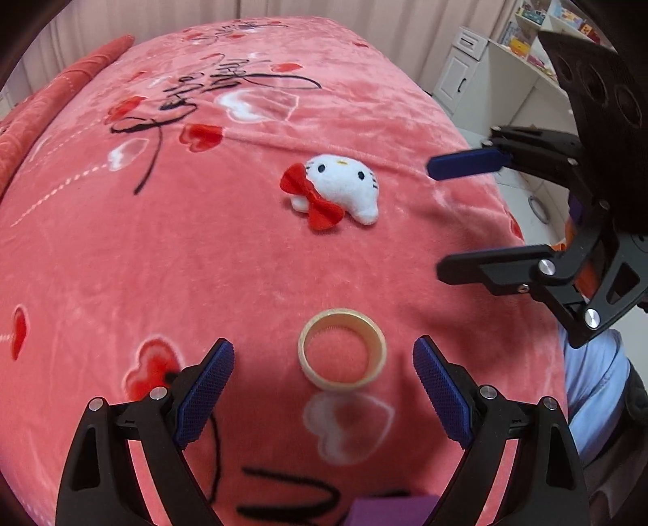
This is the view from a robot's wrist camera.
[request] Guess how far the beige empty tape roll at (342, 350) is from the lens.
[reply] 13.6 cm.
[request] the depth at the red bow at (326, 214)?
[reply] 15.8 cm.
[request] Where along the depth axis is the pink bedspread at (161, 251), counting from the camera?
[reply] 14.8 cm.
